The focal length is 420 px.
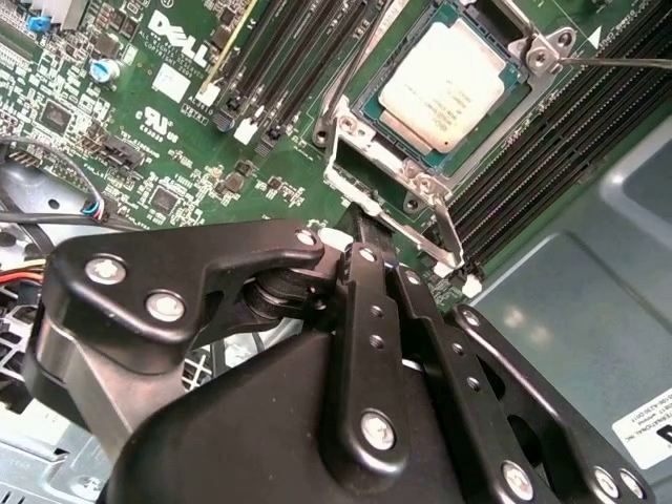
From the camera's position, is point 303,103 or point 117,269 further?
point 303,103

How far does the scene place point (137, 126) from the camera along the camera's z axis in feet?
0.62

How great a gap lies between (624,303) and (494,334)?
77mm

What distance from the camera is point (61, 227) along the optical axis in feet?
0.75

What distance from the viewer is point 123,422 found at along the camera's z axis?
0.06 m

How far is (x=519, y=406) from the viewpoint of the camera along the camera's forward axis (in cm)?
10.1

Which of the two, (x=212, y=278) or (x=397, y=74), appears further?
(x=397, y=74)

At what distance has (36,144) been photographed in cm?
19.2

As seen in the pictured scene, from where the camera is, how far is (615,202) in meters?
0.19

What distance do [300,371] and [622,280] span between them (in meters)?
0.15

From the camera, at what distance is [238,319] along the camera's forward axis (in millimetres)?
106

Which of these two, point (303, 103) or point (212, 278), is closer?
point (212, 278)

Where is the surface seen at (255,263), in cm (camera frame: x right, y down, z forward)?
(-1.8, 0.3, 9.7)

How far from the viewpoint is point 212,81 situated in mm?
165

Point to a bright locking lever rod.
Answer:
(403, 228)

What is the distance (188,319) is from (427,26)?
15.2cm

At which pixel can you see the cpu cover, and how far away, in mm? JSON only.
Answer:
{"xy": [405, 169], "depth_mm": 194}

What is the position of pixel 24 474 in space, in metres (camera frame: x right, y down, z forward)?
(-0.140, 0.101, 0.186)

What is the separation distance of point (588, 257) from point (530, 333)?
1.66 inches
